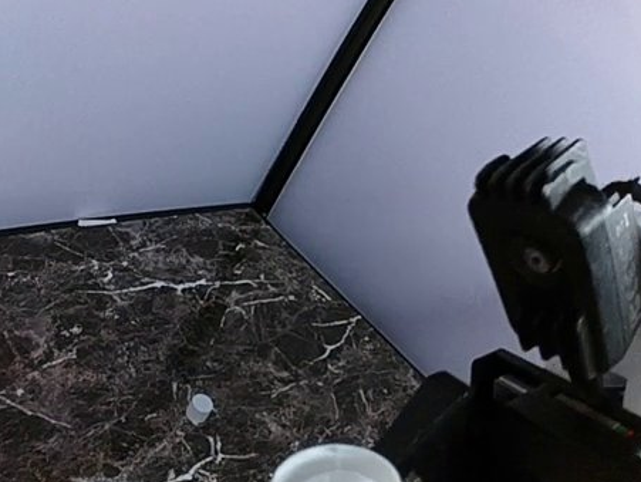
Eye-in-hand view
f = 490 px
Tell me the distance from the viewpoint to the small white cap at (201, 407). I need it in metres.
0.474

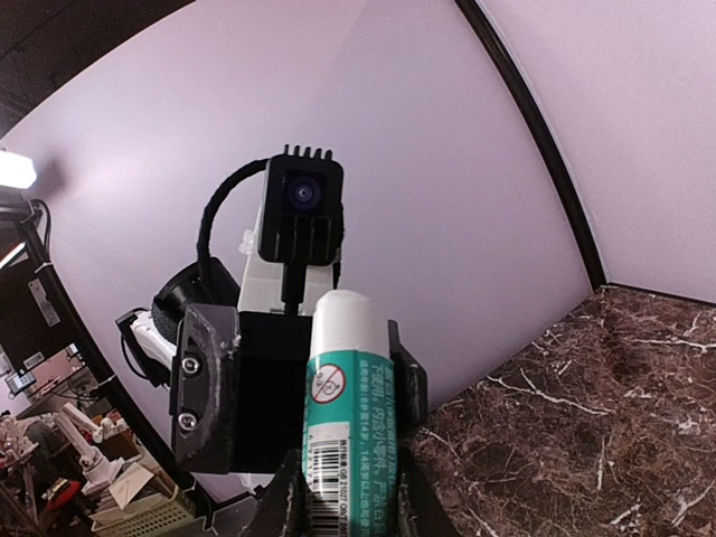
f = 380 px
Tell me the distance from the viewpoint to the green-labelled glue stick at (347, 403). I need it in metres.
0.084

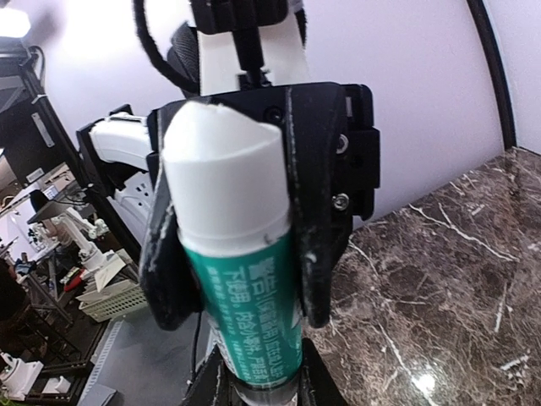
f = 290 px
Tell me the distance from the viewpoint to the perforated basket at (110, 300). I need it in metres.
0.717

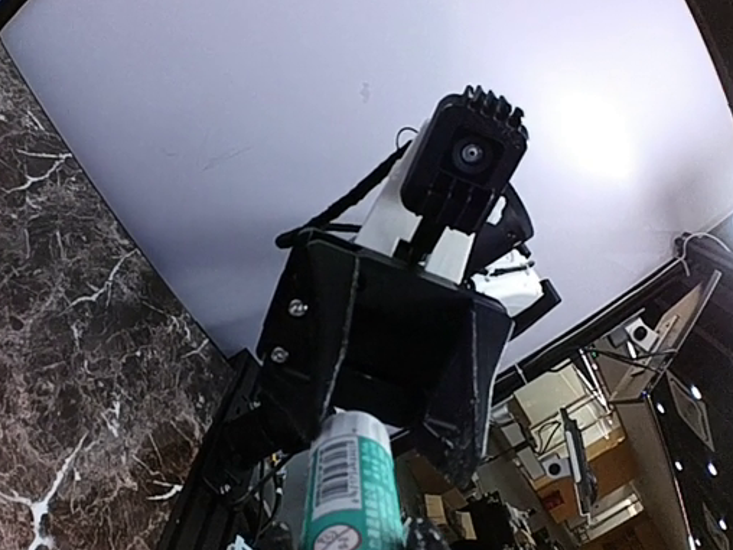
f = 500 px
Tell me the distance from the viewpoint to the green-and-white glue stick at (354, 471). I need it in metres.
0.108

